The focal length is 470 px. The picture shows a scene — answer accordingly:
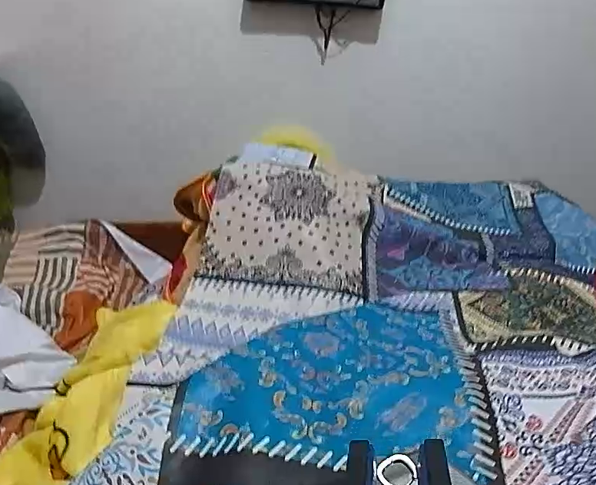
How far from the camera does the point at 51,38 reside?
134.7cm

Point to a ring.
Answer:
[395,473]

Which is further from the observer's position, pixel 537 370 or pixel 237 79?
pixel 237 79

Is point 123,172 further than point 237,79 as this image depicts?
Yes

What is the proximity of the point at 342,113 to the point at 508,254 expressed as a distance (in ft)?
2.964

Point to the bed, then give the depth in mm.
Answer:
(320,371), 347 mm

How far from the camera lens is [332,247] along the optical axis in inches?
24.67

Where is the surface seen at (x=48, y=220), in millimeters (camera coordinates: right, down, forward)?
(-942, -122, 1605)

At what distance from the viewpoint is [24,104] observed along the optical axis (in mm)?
1325

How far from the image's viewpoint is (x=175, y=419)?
29.4cm

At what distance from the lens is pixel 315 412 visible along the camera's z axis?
1.000ft

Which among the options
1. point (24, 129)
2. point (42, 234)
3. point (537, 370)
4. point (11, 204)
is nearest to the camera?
point (537, 370)

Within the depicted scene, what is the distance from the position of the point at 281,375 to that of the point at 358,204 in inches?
15.89

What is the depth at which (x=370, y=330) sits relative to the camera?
0.438m

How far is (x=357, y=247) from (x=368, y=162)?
3.077 feet

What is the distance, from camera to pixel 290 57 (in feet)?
4.607

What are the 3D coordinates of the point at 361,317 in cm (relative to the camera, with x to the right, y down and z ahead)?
(6.2, 7.3, 45.6)

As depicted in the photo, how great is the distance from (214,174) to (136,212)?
0.995 m

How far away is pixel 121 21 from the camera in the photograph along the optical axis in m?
1.343
